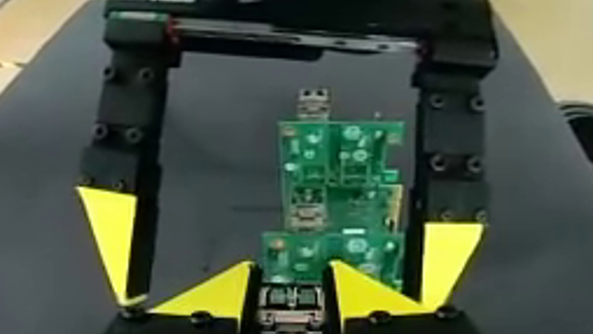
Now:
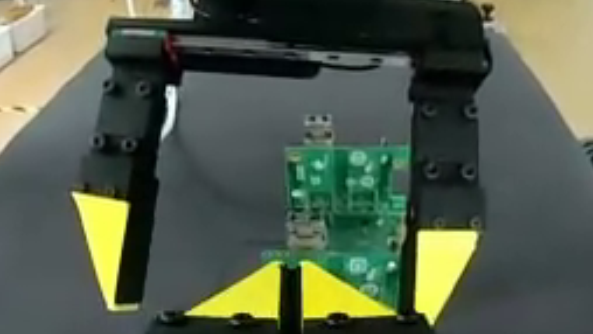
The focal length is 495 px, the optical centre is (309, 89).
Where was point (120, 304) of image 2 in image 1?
[130, 298]
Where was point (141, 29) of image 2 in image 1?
[140, 11]
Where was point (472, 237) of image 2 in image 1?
[478, 229]
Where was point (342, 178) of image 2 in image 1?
[335, 152]
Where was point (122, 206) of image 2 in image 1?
[129, 200]
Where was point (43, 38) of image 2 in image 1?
out of view
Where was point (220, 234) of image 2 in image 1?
[206, 199]
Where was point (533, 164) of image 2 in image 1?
[515, 131]
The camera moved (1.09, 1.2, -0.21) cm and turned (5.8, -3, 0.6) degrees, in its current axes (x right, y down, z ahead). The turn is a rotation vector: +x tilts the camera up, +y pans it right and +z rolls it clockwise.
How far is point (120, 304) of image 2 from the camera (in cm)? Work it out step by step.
Match in image 1: (130, 298)
Lens distortion: too large to triangulate
Estimated depth ≈ 13.8 cm
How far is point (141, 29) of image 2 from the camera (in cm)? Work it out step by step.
Match in image 1: (140, 11)
Lens distortion: too large to triangulate
Estimated depth ≈ 17.2 cm
